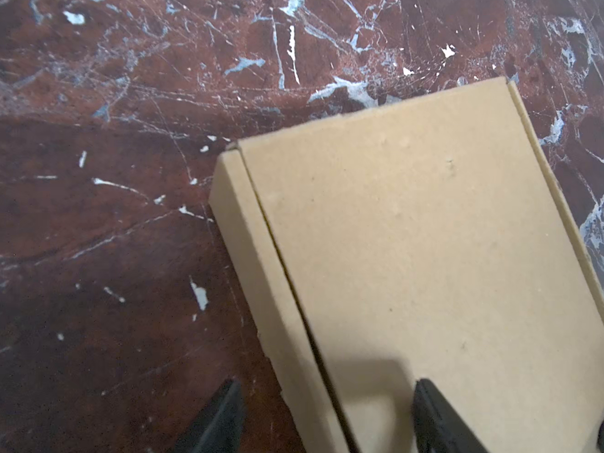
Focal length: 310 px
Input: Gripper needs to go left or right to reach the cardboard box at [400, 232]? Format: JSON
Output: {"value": "right"}
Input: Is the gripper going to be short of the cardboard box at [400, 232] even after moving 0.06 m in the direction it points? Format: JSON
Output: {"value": false}
